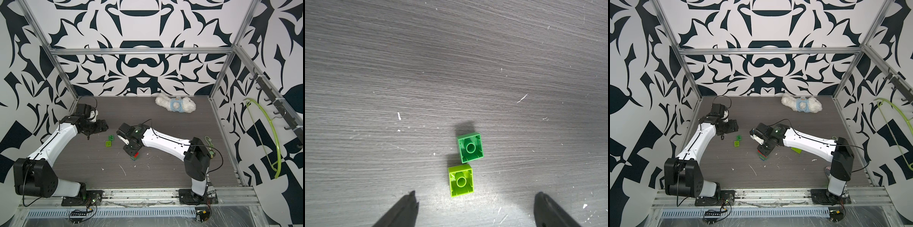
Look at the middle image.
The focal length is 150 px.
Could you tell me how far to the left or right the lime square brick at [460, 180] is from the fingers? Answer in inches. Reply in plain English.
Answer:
The left-right offset of the lime square brick at [460, 180] with respect to the end effector is 0.6 in left.
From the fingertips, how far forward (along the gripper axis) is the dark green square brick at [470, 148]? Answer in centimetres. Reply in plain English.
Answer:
The forward distance from the fingertips along the gripper's axis to the dark green square brick at [470, 148] is 11.5 cm.
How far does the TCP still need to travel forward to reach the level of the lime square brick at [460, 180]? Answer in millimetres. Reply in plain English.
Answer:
The forward offset of the lime square brick at [460, 180] from the gripper's fingertips along the tool axis is 93 mm.
